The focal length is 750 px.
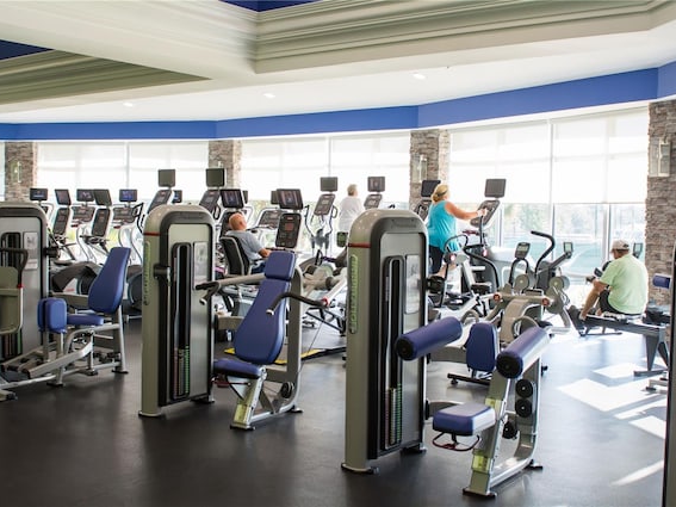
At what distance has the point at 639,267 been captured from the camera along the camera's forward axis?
7.22 metres

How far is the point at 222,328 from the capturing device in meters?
5.93

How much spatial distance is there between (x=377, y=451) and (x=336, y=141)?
12.0 m

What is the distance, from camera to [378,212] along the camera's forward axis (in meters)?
4.33

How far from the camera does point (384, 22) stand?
786 centimetres

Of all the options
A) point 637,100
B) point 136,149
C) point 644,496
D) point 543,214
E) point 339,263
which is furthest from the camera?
point 136,149

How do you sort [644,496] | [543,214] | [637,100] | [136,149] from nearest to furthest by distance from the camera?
[644,496]
[637,100]
[543,214]
[136,149]

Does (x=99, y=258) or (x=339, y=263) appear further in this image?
(x=99, y=258)

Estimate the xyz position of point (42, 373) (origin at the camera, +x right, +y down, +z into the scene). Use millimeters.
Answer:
(-2422, 986, 6182)

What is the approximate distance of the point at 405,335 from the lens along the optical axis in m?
4.06

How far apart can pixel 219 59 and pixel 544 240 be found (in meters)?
7.27

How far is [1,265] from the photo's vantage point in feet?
20.9

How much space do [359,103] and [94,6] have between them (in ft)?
24.0

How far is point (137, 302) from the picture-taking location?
9.19 meters

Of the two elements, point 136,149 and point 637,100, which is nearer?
point 637,100

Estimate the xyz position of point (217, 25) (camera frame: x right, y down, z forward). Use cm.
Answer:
(-130, -246, 814)

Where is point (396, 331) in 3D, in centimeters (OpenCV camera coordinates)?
(34, 45, 440)

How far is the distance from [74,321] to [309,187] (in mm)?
10049

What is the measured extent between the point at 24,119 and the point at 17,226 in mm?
12039

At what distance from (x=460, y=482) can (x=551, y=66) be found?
734cm

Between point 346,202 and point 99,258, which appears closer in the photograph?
point 346,202

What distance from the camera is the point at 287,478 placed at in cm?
424

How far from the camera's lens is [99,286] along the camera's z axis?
6527 mm
